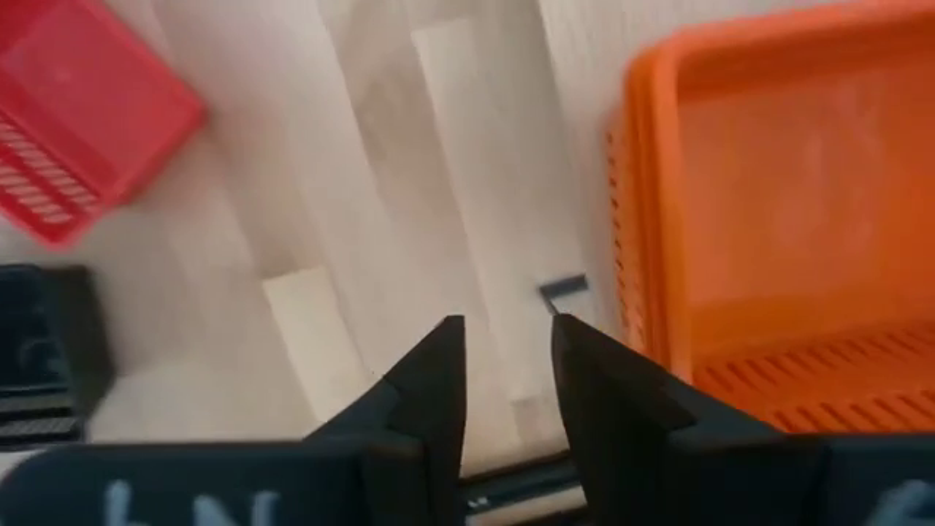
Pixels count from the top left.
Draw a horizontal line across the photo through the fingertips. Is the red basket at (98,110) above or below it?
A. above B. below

A

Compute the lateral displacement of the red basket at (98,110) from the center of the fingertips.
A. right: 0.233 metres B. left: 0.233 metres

B

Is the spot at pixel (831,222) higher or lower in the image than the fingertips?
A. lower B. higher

B

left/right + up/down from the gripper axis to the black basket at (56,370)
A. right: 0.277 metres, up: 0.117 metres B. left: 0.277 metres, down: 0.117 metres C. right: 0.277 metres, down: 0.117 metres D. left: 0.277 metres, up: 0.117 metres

B

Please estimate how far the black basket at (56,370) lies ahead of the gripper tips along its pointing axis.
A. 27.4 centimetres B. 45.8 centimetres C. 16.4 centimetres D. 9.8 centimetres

C

